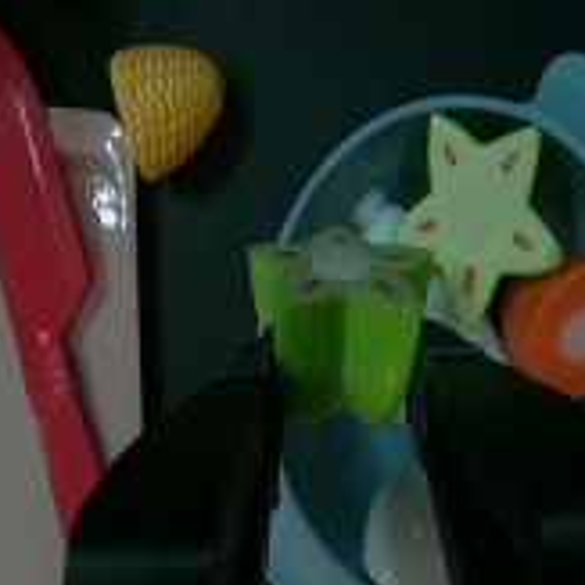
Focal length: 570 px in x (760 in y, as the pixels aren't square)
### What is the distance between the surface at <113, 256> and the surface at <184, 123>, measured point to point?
Around 2.2 inches

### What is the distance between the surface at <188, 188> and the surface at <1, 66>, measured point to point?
Around 3.3 inches

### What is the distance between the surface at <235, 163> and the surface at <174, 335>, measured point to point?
Around 2.3 inches

